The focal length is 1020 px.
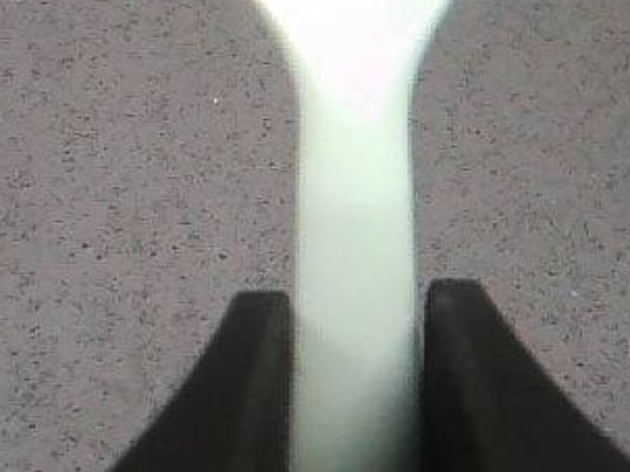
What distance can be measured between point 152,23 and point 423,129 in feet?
0.54

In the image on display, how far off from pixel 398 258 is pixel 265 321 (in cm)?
1.9

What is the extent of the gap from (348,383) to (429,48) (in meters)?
0.52

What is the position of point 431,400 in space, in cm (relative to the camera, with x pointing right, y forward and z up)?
(1.0, 9.1, -1.4)

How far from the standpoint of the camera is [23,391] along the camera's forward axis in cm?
43.9

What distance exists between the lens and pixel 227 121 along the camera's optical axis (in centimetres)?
54.0

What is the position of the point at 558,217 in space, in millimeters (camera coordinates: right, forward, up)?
(130, 549, 10)

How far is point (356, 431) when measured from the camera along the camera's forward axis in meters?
0.10

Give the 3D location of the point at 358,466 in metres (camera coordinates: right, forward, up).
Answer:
(0.004, 0.104, -0.022)

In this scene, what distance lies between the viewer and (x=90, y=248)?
18.98 inches

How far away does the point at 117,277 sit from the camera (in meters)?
0.48

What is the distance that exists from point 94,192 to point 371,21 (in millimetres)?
395

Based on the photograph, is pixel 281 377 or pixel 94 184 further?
pixel 94 184

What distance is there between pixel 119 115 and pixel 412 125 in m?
0.16

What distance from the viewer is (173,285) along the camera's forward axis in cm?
47.9

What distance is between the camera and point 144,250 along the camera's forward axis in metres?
0.49

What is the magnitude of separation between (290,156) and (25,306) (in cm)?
15.3

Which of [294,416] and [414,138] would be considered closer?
[294,416]

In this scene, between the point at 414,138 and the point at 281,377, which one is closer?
the point at 281,377

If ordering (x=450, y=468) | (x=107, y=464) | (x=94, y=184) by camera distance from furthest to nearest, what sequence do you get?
(x=94, y=184), (x=107, y=464), (x=450, y=468)

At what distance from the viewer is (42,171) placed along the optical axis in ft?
1.64

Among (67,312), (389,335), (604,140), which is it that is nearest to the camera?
(389,335)

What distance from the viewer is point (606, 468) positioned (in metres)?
0.08
